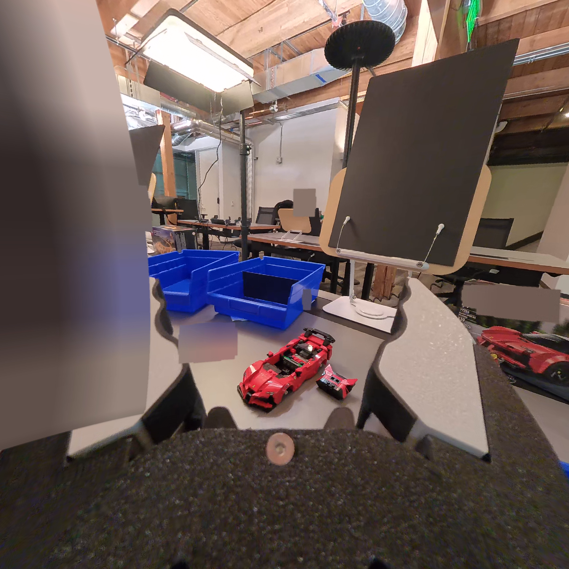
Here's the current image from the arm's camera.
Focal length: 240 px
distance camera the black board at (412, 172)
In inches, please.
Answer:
21.1 inches or so.
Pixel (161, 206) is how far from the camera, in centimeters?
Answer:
Around 418.6 centimeters.
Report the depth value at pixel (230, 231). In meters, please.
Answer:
I'd say 2.733 meters.
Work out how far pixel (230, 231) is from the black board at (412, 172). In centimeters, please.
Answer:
Around 240.6 centimeters, point to point.
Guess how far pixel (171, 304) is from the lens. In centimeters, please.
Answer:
Looks like 55.5 centimeters.
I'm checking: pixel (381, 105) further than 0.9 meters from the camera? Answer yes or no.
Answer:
No
